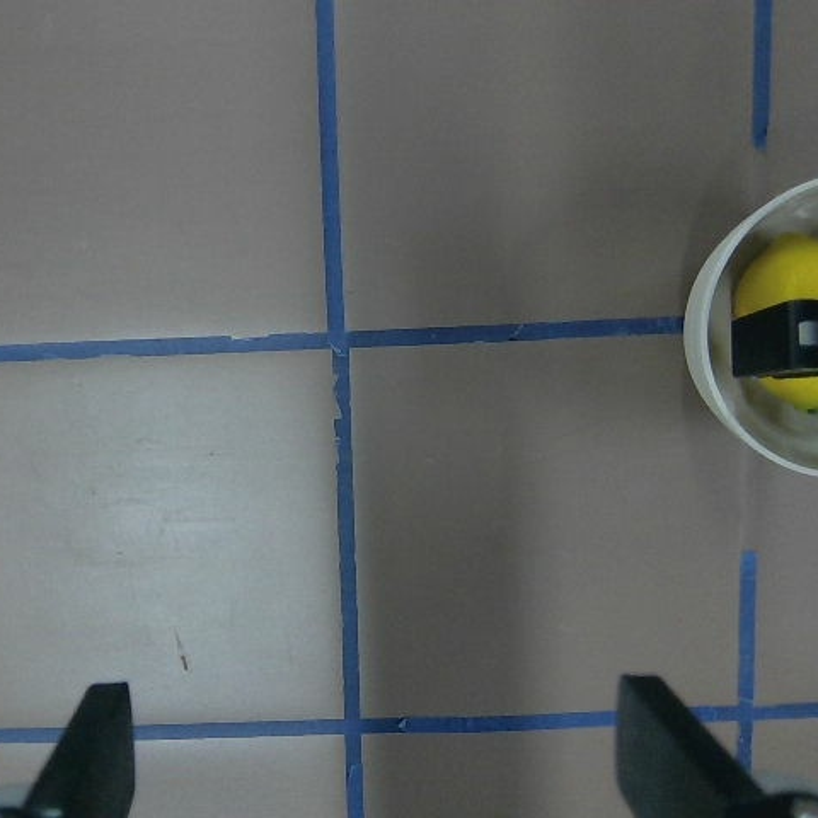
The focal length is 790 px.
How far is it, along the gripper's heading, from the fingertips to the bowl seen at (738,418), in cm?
It's 27 centimetres.

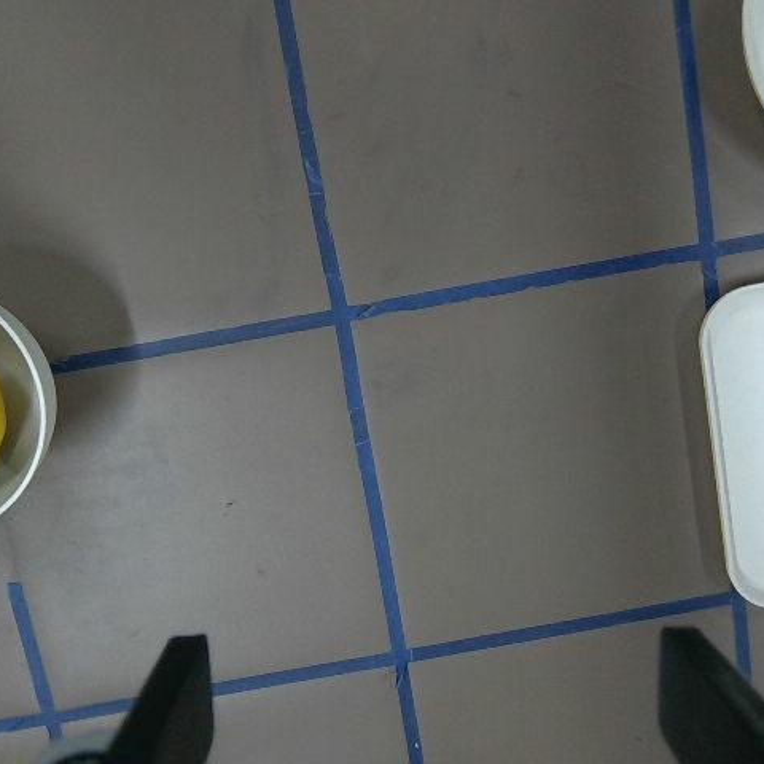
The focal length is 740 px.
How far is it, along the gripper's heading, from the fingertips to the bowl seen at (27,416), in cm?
It's 31 centimetres.

